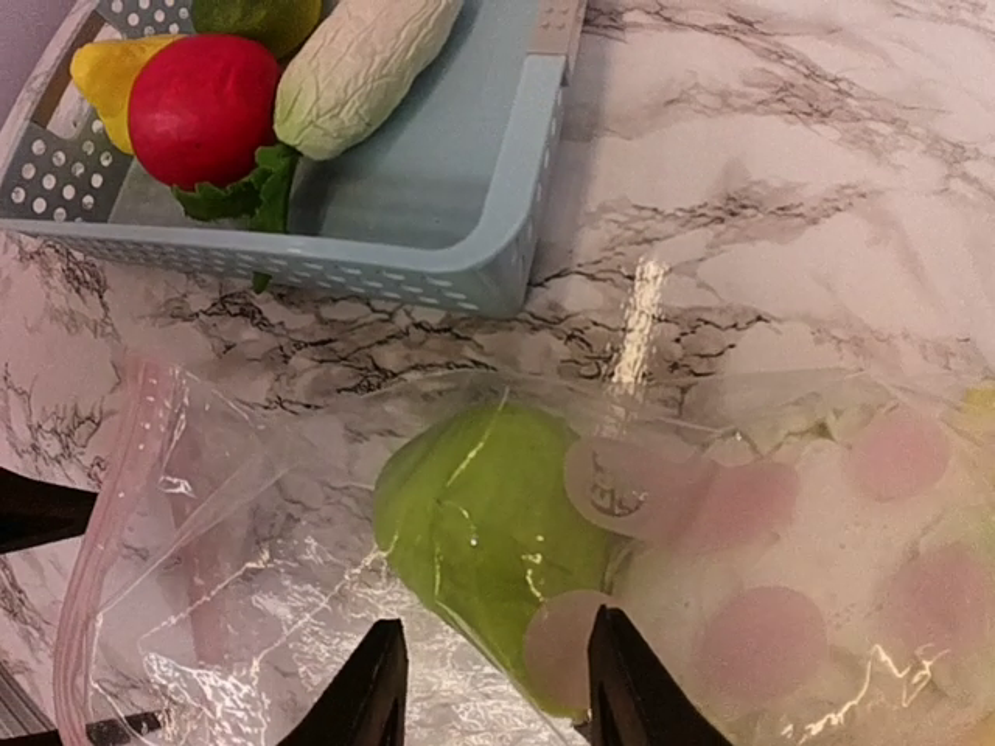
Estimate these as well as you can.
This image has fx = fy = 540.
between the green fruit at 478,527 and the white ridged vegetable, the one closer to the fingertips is the green fruit.
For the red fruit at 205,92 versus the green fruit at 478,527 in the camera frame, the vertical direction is up.
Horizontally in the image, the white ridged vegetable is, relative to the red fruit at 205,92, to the right.
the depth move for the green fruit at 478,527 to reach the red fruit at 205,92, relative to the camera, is farther
